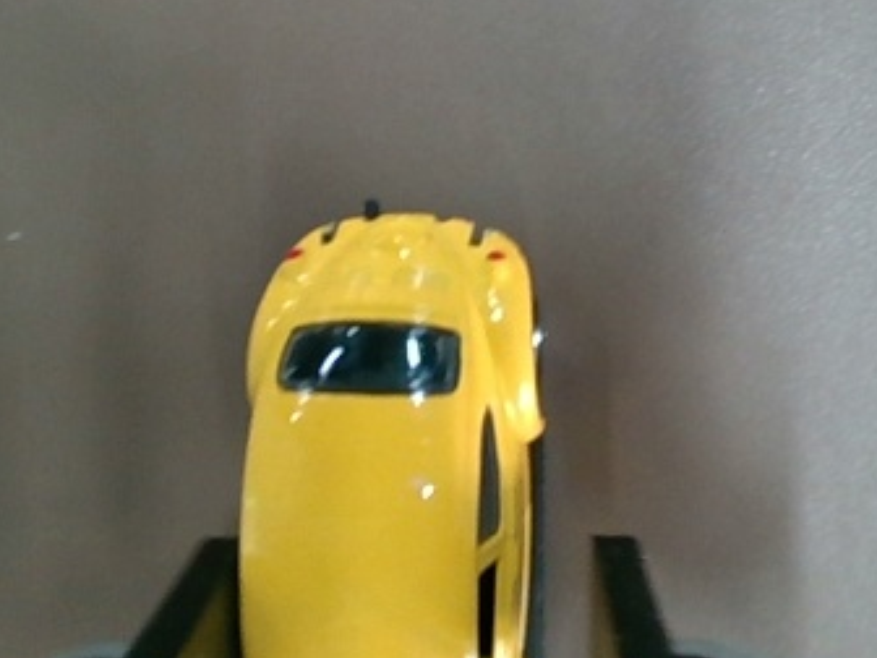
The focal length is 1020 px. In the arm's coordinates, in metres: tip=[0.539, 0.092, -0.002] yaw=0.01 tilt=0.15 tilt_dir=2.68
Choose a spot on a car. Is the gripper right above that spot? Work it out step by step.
Car: pixel (387, 455)
Going straight down, the gripper lands at: (419, 584)
Gap right in the image ≈ 0.003 m
Gap up in the image ≈ 0.031 m
Image right, in the arm's axes = (cos(yaw), sin(yaw)) = (cos(0.01), sin(0.01)) = (1.000, 0.010)
Image up, in the arm's axes = (-sin(yaw), cos(yaw)) = (-0.010, 1.000)
Move = gap right · image right + gap up · image up = 0.003 · (1.000, 0.010) + 0.031 · (-0.010, 1.000) = (0.003, 0.031) m
Target = tip + move = (0.539, 0.092) + (0.003, 0.031) = (0.542, 0.123) m
Length of the move = √(0.003² + 0.031²) = 0.031 m
Lined up (within 0.02 m)? 0.031 ≥ 0.02, so no
